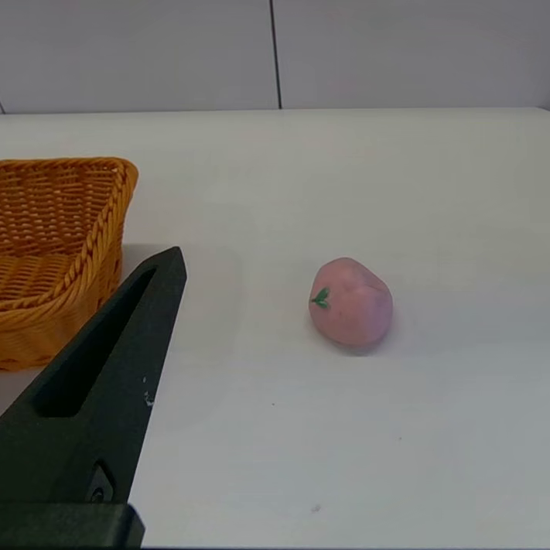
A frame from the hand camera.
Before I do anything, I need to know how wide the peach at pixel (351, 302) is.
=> 5.6 cm.
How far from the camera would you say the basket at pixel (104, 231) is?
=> 32.9 cm.
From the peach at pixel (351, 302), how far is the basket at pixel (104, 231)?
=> 17.0 cm.
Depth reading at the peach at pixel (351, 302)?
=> 30.8 cm.
